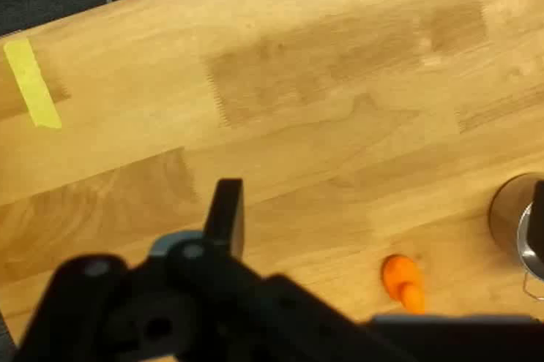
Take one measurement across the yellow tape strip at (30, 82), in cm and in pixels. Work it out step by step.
Actual size ≈ 8.9 cm
Edges: (13, 39), (49, 128)
Size in pixels = √((49 − 13)² + (128 − 39)²) = 96 px
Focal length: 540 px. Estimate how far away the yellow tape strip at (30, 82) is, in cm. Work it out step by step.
Distance = focal length × actual size ÷ size in pixels = 540 × 8.9 ÷ 96 = 50.1 cm
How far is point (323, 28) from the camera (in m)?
0.515
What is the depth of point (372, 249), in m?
0.548
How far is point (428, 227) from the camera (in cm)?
54.8
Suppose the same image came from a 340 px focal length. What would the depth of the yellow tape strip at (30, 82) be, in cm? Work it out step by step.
Distance = focal length × actual size ÷ size in pixels = 340 × 8.9 ÷ 96 = 31.5 cm
